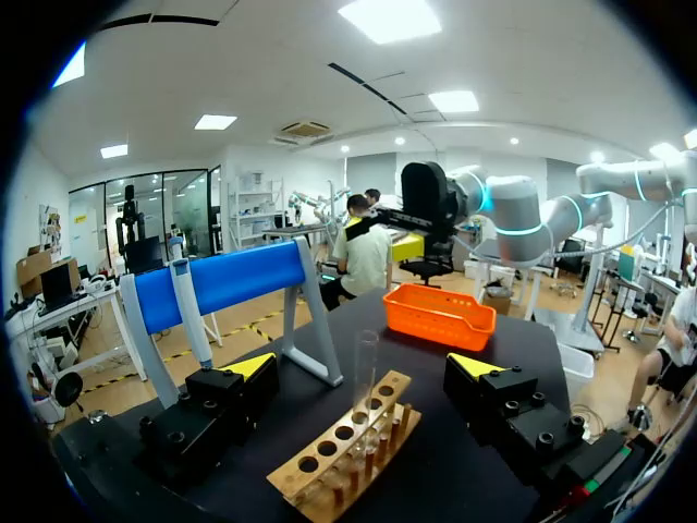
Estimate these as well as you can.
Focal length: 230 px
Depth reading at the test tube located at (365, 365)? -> 21.2 cm
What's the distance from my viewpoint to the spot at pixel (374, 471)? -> 22.0 cm
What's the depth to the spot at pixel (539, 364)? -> 40.0 cm
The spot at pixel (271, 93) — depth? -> 207.7 cm
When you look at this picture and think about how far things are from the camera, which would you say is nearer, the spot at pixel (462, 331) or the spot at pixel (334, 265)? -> the spot at pixel (462, 331)
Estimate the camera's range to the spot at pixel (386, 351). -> 51.7 cm
